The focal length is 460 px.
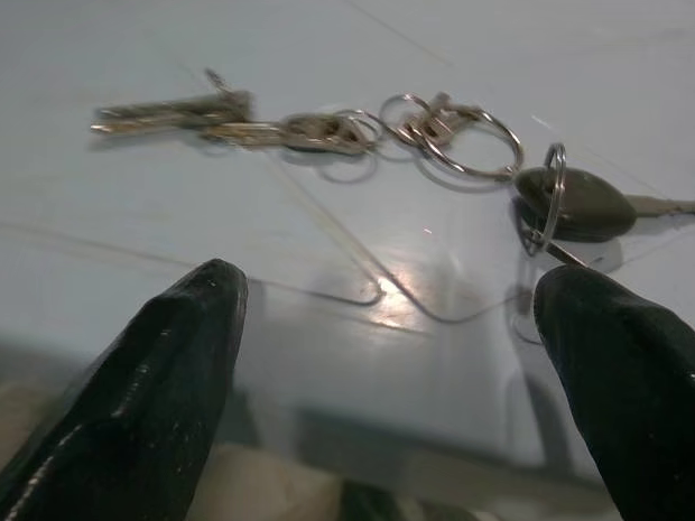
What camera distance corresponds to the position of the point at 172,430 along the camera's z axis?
0.222 ft

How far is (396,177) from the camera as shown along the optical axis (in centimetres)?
14.6

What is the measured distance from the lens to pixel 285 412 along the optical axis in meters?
0.099

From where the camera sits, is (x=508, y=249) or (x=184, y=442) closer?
(x=184, y=442)

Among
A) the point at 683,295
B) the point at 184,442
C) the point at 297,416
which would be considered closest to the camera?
the point at 184,442

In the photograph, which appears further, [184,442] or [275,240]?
[275,240]

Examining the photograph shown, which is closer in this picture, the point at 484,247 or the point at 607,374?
the point at 607,374

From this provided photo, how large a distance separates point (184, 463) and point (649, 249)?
134 millimetres

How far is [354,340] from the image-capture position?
109mm

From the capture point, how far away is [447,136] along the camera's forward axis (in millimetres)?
158

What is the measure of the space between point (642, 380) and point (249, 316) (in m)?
0.081

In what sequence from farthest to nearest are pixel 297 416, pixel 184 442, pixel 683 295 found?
pixel 683 295
pixel 297 416
pixel 184 442

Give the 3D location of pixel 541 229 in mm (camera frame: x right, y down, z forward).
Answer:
(57, -9, 133)

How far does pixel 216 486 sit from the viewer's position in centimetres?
10.1

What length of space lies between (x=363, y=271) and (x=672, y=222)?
0.100 meters

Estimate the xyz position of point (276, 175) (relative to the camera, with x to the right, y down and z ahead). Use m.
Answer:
(-0.023, -0.027, 0.143)

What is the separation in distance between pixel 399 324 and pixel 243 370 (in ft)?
0.127

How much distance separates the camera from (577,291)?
0.089 m

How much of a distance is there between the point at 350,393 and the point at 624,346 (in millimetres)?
55

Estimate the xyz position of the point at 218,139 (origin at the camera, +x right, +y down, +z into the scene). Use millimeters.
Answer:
(-43, -40, 150)

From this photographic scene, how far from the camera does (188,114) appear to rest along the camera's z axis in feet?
0.491

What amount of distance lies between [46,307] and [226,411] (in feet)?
0.162

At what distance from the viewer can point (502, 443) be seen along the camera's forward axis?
0.313ft
